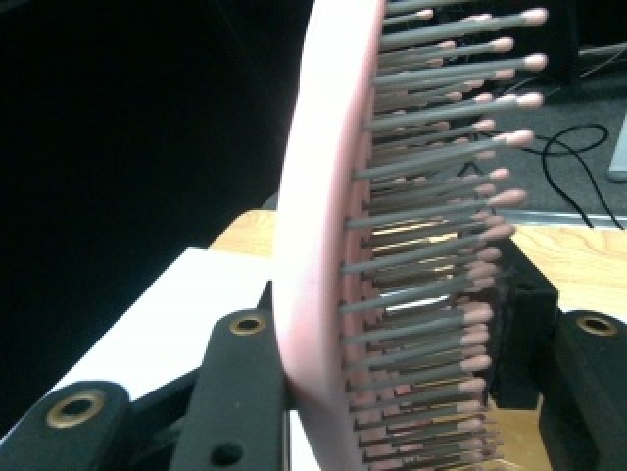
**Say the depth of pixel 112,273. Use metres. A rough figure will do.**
Maybe 1.14 m.

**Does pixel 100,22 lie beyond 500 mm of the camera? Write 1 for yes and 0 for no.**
1

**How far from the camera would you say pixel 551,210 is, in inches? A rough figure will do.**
Approximately 45 in.

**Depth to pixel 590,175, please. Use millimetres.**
1165 mm from the camera.

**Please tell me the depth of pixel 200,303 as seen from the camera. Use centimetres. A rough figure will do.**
It's about 45 cm away.

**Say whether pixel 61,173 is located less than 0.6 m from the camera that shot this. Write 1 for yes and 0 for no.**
0

